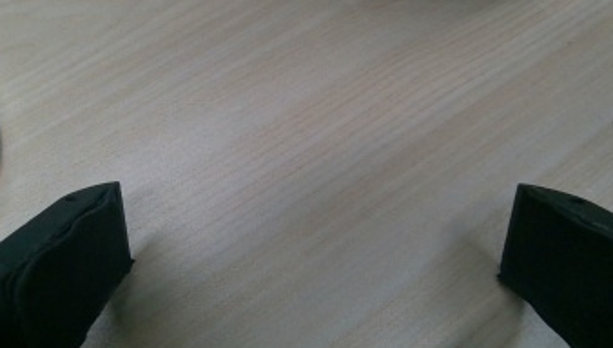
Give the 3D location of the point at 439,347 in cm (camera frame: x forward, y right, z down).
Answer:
(9.5, 3.1, 4.1)

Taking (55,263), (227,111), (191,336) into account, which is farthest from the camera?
(227,111)

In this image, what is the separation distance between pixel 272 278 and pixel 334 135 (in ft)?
0.151

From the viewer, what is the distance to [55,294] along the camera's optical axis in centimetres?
6.0

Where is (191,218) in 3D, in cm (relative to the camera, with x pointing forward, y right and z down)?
(10.5, -3.2, 1.2)

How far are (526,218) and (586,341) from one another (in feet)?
0.078

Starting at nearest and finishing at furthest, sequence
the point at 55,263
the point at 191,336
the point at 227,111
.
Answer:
the point at 55,263 → the point at 191,336 → the point at 227,111

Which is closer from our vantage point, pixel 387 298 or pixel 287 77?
pixel 387 298

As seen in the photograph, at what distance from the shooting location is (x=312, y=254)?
103 millimetres

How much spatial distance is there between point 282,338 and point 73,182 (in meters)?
0.073

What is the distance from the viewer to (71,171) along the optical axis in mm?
109

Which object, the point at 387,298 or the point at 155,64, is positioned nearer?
the point at 387,298

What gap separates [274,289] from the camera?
0.098 metres

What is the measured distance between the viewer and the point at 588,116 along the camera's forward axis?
12.6 centimetres

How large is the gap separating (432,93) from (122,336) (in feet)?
0.368

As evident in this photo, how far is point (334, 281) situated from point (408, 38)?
3.42 inches

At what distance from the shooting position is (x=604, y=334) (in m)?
0.069

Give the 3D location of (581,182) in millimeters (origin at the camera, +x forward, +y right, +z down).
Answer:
(116, 77, 2)

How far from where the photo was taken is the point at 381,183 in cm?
11.3

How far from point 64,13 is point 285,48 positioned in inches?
3.19

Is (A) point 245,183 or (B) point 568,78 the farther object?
(B) point 568,78

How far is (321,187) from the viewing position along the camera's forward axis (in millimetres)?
111

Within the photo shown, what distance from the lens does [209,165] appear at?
11.2 cm
